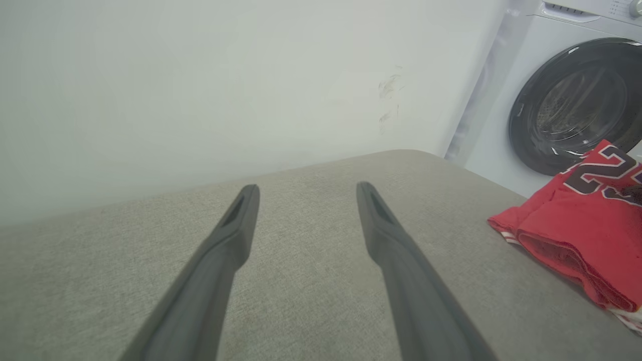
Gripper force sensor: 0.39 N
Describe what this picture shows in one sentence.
Two gripper fingers reach over a grey textured surface beside a pale wall, with a red jersey-like garment and a white washing machine on the right.
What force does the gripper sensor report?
0.39 N
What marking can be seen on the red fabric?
black numbers with white outlines
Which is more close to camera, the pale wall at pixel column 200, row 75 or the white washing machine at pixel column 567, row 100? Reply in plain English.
The pale wall.
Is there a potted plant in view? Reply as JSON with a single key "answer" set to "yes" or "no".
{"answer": "no"}
